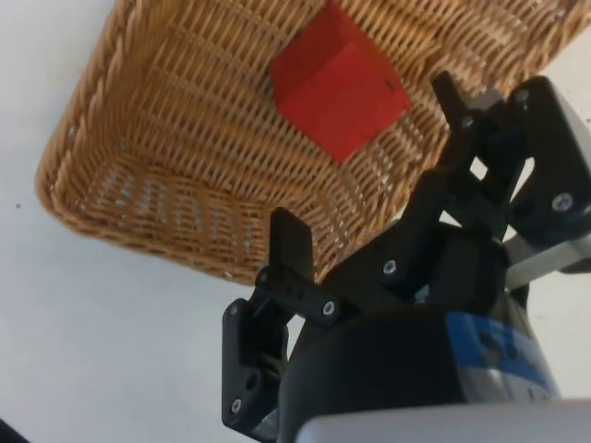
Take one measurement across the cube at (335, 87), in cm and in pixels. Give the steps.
True size ≈ 7.0 cm
Edge pixels: (291, 40), (379, 133)
Apparent size = √((379 − 291)² + (133 − 40)²) = 128 px
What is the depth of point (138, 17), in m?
0.242
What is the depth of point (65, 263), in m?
0.429
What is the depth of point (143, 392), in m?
0.554
